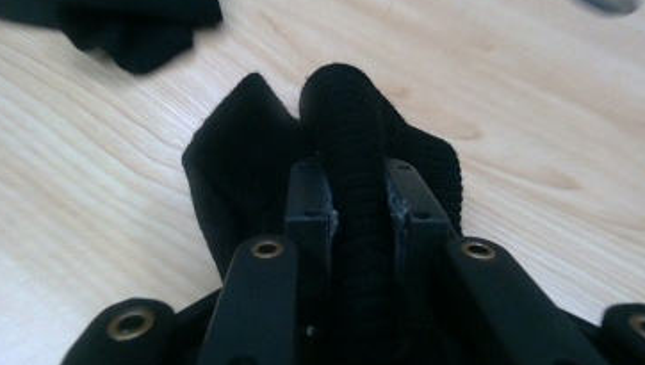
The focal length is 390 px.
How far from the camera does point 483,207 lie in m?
0.178

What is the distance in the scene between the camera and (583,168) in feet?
0.637

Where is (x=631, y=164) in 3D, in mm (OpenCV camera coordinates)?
(156, -9, 198)

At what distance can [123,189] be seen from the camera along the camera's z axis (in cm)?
16.5

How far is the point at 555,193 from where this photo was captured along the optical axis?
0.609ft

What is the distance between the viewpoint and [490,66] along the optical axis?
22.2cm

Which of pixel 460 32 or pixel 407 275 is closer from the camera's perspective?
pixel 407 275

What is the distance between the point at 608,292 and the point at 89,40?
26.1 cm

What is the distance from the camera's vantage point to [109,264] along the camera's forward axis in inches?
5.89

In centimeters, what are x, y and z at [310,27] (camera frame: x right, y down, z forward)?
(-0.7, -9.0, 22.3)

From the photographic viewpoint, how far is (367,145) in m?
0.105

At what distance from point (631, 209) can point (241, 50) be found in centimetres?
20.9

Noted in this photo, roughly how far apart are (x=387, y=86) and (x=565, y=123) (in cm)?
9.6

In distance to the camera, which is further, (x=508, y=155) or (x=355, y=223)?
(x=508, y=155)

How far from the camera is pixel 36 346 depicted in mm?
134

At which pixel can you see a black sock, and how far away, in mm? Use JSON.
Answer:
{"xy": [339, 137], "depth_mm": 107}

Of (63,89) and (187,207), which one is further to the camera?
(63,89)

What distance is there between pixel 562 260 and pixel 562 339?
139 mm
